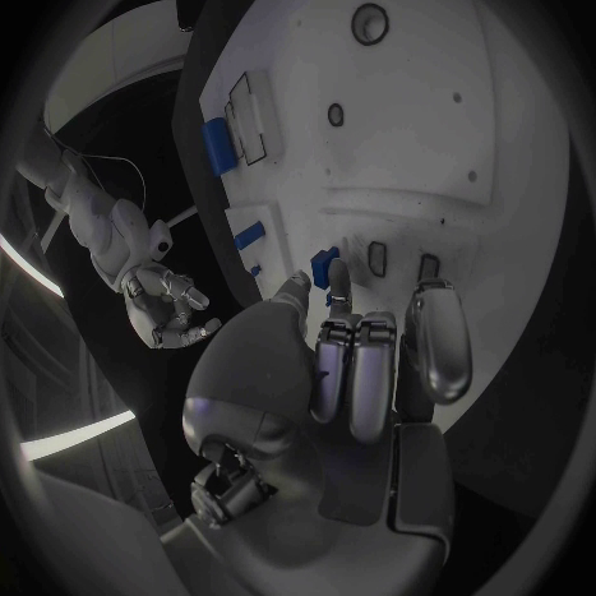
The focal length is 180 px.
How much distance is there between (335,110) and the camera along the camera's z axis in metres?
0.084

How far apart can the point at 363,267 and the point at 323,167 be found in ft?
0.229

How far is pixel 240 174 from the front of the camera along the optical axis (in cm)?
21.4

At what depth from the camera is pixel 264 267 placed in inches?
10.47

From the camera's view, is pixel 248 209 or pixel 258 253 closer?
pixel 248 209

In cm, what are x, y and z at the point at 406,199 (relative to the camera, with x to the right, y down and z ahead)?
(6.8, -4.9, 8.9)

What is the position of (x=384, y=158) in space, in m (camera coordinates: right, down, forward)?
(0.050, -0.064, 0.080)

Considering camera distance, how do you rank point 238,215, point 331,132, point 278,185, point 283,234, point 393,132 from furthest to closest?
point 238,215 → point 283,234 → point 278,185 → point 331,132 → point 393,132

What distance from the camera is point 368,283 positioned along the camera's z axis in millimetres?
139

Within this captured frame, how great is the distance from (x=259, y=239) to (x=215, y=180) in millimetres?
199

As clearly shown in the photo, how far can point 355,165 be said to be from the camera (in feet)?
0.315

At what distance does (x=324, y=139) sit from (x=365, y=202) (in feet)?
0.152

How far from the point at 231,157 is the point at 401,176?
0.206 meters

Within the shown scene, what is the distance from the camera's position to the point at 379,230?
0.349 feet

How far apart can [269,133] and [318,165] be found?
5.6 cm

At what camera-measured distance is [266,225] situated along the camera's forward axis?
20.4 cm

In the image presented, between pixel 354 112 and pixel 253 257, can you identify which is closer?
pixel 354 112

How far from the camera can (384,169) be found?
0.274ft

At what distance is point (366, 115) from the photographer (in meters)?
0.073

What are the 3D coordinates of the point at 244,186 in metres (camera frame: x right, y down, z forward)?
(-0.077, -0.127, 0.223)

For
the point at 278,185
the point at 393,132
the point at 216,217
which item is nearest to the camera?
the point at 393,132

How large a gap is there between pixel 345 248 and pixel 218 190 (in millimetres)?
314

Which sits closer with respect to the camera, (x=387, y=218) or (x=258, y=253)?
(x=387, y=218)
